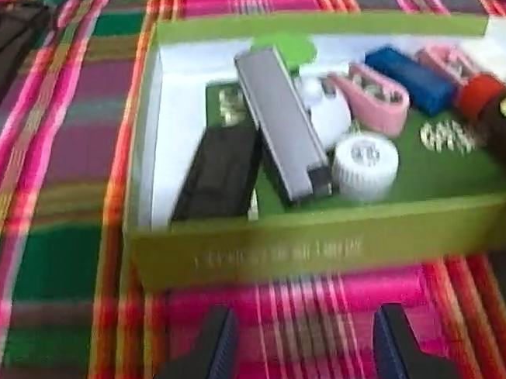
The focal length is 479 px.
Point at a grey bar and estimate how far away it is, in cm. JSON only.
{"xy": [283, 125], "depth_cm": 20.2}
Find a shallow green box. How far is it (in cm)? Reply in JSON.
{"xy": [270, 252], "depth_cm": 16.1}
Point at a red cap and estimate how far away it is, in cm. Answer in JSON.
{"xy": [479, 97], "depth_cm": 22.4}
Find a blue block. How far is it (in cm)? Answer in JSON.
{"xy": [410, 75], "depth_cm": 24.7}
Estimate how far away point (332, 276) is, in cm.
18.0
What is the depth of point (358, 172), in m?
0.189
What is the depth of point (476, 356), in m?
0.158
